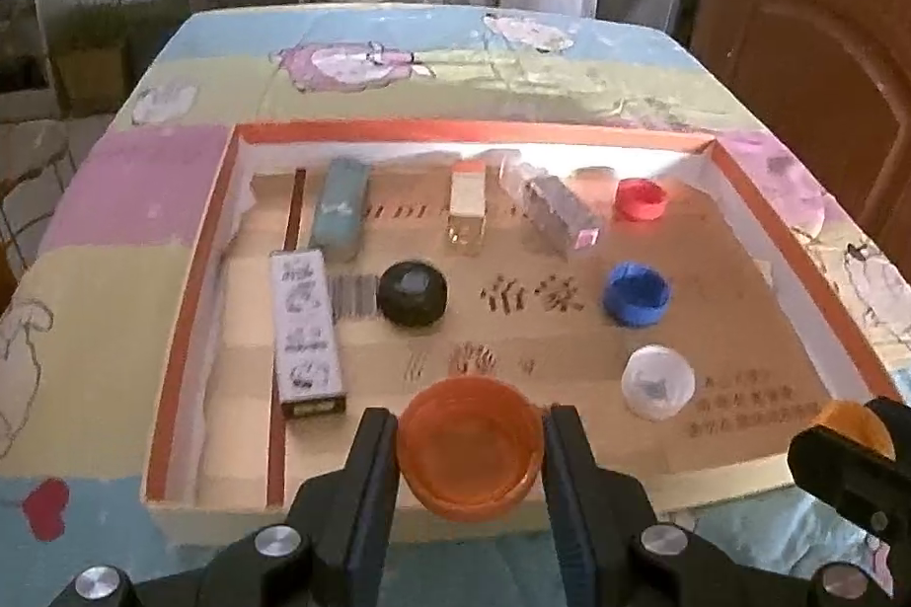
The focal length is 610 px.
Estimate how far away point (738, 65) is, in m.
0.97
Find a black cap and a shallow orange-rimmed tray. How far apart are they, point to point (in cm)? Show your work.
Black cap: pixel (411, 293), depth ~ 25.4 cm
Shallow orange-rimmed tray: pixel (767, 338), depth ~ 28.0 cm
Offset in the image plane ~ 17.7 cm
Depth offset = 28.0 - 25.4 = 2.6 cm
Total distance = sqrt(offset in the image plane**2 + depth offset**2) = sqrt(17.7**2 + 2.6**2) = 17.9 cm
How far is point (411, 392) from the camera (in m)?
0.23
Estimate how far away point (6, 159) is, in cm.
97.6
